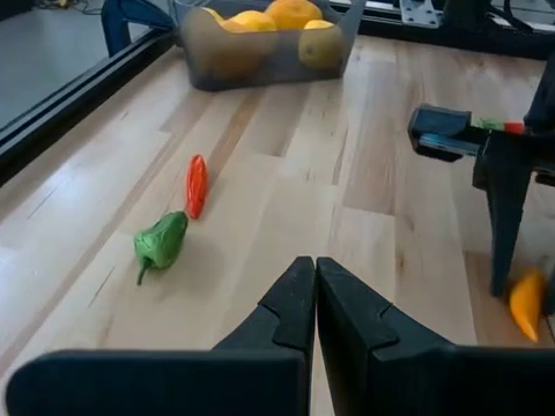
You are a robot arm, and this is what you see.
the point at x=263, y=20 depth (centimeters)	40.5
camera range to the point at x=286, y=163 (centimeters)	30.5
deeper object, the point at x=191, y=198 vs the point at x=302, y=105	point at x=302, y=105
the point at x=195, y=261 z distance from camera (centimeters)	22.7
the point at x=141, y=64 camera range (centimeters)	41.6
the point at x=118, y=78 depth estimate (centimeters)	38.1
